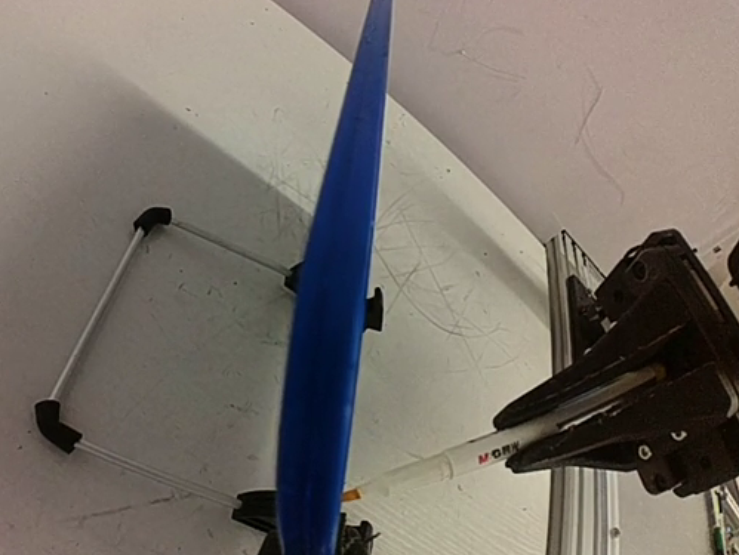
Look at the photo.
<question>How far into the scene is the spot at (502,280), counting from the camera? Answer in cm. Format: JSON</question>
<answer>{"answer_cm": 56.4}</answer>
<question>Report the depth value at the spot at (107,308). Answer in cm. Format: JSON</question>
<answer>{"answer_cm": 23.5}</answer>
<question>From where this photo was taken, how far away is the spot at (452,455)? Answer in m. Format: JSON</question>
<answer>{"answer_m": 0.146}</answer>
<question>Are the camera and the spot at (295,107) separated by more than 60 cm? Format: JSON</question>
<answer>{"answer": false}</answer>
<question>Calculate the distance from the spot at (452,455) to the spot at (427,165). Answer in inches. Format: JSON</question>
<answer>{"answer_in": 19.8}</answer>
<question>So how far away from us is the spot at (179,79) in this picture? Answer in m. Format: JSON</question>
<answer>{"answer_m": 0.390}</answer>
